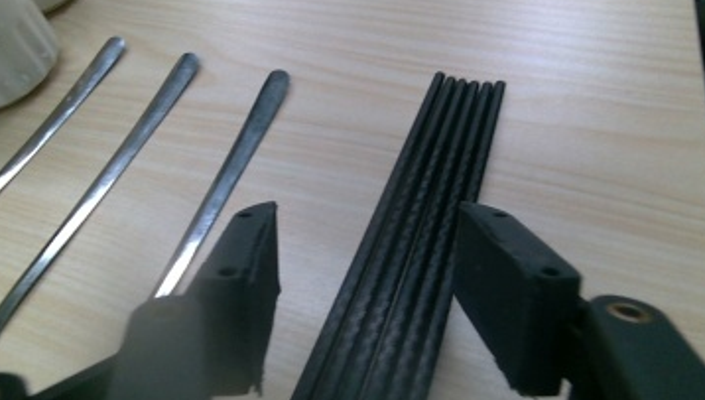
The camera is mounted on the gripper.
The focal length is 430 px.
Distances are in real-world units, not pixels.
Question: What distance is there between the spot at pixel (526,87) and the spot at pixel (144,54)? A rough figure will do. Use a full sentence.
Answer: A string stretched from the spot at pixel (526,87) to the spot at pixel (144,54) would measure 17 cm.

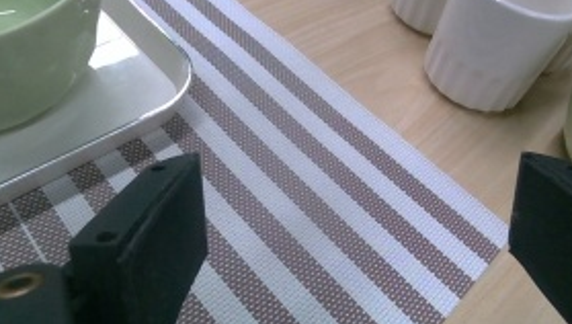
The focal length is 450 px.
Question: What distance is there between the spot at pixel (423,117) and the spot at pixel (419,152)? A rough figure will do. Use a full sentence.
Answer: A string stretched from the spot at pixel (423,117) to the spot at pixel (419,152) would measure 3 cm.

